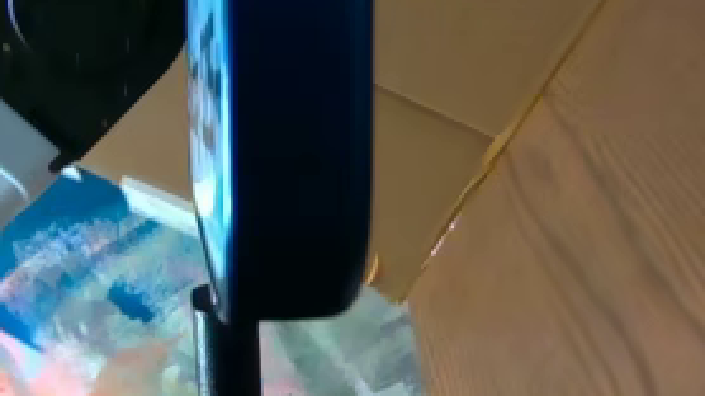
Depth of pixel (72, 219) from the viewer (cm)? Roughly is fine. 88
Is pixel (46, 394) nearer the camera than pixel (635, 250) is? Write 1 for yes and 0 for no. 0
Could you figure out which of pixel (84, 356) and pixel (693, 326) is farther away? pixel (84, 356)
